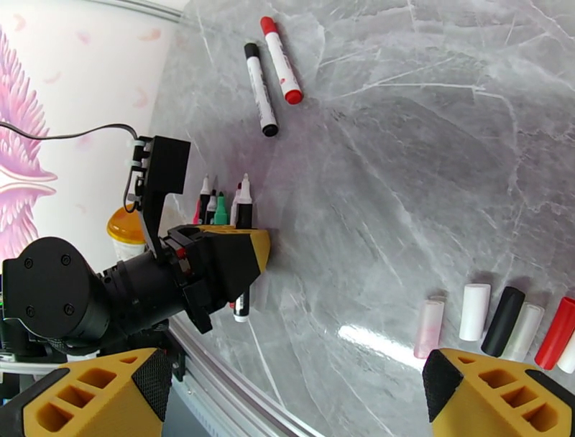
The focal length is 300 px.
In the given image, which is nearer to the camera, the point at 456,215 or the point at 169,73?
the point at 456,215

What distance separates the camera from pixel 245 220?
0.293 metres

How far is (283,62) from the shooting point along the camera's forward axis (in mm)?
270

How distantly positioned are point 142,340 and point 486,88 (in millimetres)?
575

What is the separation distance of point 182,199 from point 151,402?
408 millimetres

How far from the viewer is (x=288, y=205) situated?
27.2 centimetres

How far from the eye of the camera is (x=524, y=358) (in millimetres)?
115

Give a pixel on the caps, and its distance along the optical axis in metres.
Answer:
[503, 321], 0.125 metres

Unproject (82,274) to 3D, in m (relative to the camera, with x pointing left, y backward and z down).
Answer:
(0.115, -0.130, 0.029)

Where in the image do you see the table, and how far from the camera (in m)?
[402,144], 0.193 m

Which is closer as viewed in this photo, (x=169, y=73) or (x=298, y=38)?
(x=298, y=38)

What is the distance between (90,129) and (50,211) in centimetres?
23.2

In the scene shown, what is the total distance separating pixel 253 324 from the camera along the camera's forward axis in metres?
0.302

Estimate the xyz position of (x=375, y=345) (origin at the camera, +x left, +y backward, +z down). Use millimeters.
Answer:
(-56, -198, 89)

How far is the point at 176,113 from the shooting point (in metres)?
0.514

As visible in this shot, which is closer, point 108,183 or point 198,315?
point 198,315

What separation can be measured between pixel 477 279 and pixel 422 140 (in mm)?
95

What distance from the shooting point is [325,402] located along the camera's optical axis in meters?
0.225

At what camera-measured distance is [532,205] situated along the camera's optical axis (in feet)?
0.421
